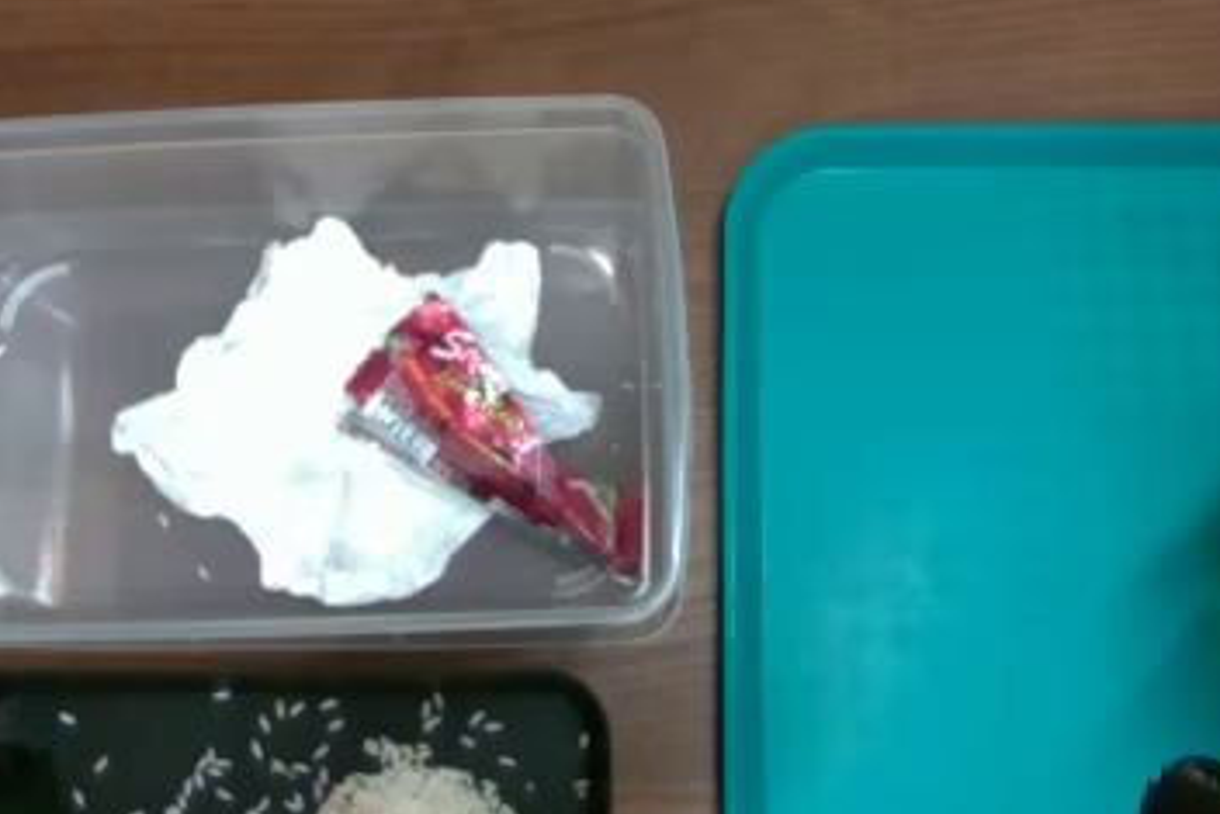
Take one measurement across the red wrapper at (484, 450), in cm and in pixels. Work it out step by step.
Physical span ≈ 11.4 cm
Edge pixels: (381, 347), (587, 552)
Apparent span = √((587 - 381)² + (552 - 347)²) = 291 px
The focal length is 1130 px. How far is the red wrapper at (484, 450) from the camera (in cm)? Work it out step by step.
Distance = focal length · physical span / apparent span = 1130 · 11.4 / 291 = 44.3 cm
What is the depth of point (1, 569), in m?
0.470
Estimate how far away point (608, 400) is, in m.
0.476
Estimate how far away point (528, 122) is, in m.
0.404
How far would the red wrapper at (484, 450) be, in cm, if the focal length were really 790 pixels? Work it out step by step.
Distance = focal length · physical span / apparent span = 790 · 11.4 / 291 = 30.9 cm
